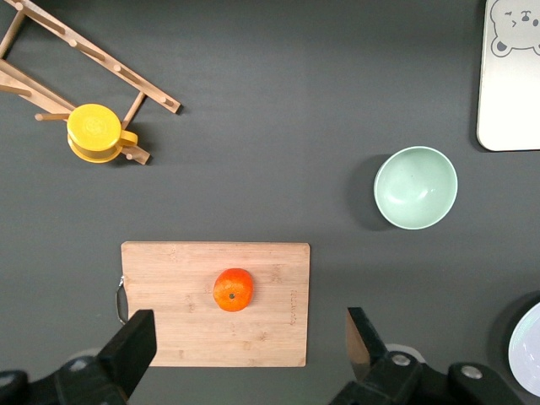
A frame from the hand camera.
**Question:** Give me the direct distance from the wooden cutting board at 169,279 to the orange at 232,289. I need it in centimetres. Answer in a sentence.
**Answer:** The vector from the wooden cutting board at 169,279 to the orange at 232,289 has a length of 13.3 cm.

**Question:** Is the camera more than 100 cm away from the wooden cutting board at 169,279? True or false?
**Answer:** false

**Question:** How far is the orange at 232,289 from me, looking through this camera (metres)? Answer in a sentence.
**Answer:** In this image, the depth of the orange at 232,289 is roughly 0.530 m.

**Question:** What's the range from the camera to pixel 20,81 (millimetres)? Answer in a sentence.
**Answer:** From where the picture was taken, pixel 20,81 is about 488 mm away.

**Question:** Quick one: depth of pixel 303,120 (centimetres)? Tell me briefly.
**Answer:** The distance from the camera to pixel 303,120 is 55.5 cm.

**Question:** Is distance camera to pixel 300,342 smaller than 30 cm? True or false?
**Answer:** false

